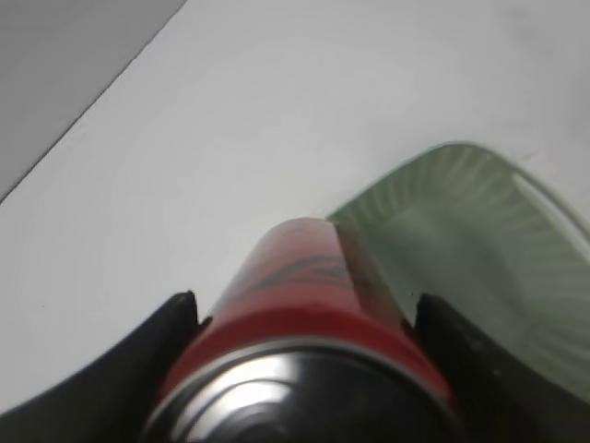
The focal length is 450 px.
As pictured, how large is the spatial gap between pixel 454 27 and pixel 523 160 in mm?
108

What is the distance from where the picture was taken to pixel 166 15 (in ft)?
1.210

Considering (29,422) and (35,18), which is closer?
(29,422)

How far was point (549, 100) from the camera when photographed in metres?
0.319

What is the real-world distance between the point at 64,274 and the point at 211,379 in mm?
323

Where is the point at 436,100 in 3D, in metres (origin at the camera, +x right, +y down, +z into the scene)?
(0.100, -0.079, 0.329)

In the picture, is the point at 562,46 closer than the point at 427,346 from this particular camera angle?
No

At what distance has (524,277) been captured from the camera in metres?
0.306

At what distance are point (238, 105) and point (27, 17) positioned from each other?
0.568 ft

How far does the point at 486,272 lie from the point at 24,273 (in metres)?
0.347

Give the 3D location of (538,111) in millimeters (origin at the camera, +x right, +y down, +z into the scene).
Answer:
(168, -68, 319)

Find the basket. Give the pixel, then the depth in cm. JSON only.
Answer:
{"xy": [461, 240], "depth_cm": 31.4}

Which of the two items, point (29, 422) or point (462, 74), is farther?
point (462, 74)

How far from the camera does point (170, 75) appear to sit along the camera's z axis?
362 millimetres

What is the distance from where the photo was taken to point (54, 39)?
14.67 inches

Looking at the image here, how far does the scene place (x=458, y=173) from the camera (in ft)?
1.040

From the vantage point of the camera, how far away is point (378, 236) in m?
0.321

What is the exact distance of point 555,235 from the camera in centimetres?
30.7

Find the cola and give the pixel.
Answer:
(304, 277)
